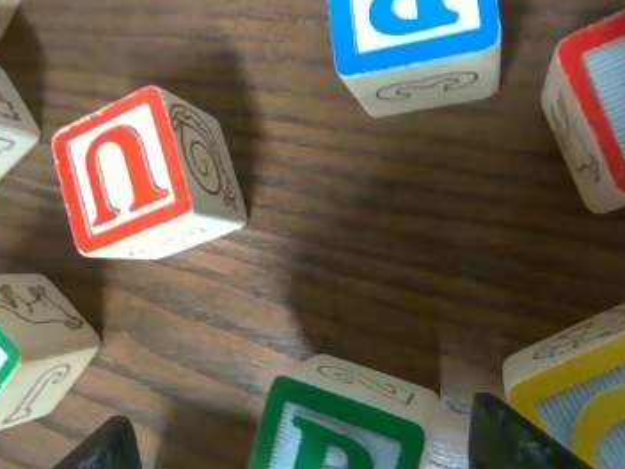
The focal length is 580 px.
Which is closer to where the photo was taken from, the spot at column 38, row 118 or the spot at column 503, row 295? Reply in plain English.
Looks like the spot at column 503, row 295.
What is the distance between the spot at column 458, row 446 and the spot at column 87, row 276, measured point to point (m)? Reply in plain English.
About 0.106 meters.
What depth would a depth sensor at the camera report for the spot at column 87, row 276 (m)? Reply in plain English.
0.159 meters from the camera.
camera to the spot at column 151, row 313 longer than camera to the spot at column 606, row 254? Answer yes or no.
yes
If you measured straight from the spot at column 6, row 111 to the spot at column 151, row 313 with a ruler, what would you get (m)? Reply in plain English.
It comes to 0.070 meters.
